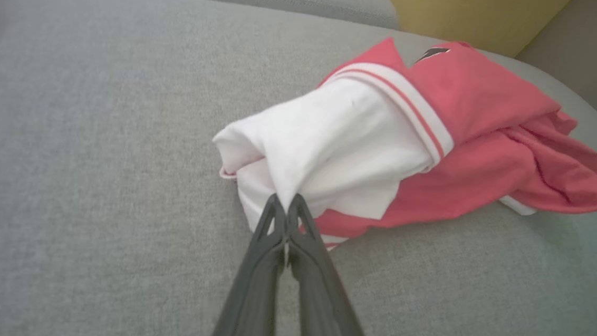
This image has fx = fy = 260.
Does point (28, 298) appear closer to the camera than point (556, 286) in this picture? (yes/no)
Yes.

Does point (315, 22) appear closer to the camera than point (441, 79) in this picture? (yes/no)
No.

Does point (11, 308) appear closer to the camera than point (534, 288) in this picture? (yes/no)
Yes.

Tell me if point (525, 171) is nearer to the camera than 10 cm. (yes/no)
No.

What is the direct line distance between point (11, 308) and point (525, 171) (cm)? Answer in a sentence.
I get 29.4 cm.

